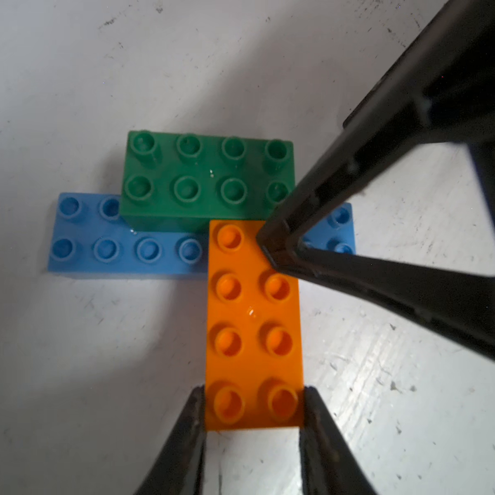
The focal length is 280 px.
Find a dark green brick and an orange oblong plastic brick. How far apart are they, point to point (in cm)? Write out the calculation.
Dark green brick: at (195, 179), depth ≈ 9.7 cm
Orange oblong plastic brick: at (253, 354), depth ≈ 8.8 cm
Gap across the image ≈ 5.7 cm
Depth gap = 9.7 - 8.8 = 0.9 cm
Total distance = √(gap across the image² + depth gap²) = √(5.7² + 0.9²) = 5.8 cm
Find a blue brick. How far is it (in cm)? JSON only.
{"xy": [96, 244], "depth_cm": 10.6}
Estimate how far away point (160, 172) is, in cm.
10.0
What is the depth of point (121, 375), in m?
0.120
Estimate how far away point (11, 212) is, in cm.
12.9
